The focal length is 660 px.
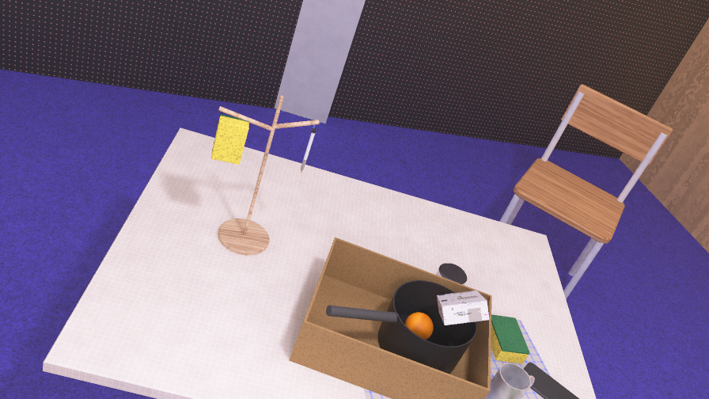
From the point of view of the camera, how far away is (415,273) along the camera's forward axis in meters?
1.571

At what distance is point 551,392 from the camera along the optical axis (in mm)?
1532

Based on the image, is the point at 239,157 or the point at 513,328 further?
the point at 513,328

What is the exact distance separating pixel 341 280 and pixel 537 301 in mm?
574

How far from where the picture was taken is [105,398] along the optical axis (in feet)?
6.345

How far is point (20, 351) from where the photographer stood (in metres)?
1.971

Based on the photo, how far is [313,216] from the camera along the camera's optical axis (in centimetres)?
181.0

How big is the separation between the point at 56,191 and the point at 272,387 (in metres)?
1.663

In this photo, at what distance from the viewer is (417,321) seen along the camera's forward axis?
4.912ft

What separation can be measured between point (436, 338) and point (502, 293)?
322mm

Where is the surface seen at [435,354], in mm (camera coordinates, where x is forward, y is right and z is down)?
(1397, 172, 329)

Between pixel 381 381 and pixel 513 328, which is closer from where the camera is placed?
pixel 381 381

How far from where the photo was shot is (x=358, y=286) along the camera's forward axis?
1.626m

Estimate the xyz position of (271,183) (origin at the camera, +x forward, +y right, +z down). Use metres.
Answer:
(1.874, -0.238, -0.046)

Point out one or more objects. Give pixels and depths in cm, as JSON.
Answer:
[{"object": "box", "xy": [462, 307], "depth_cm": 135.1}, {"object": "pot", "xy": [407, 341], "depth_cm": 140.5}, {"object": "sponge", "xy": [229, 139], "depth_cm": 143.3}, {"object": "mug", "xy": [513, 379], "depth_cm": 146.9}]

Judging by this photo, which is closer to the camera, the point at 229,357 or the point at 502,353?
the point at 229,357

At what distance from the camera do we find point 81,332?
1281 millimetres

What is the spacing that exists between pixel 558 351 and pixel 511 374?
262 millimetres
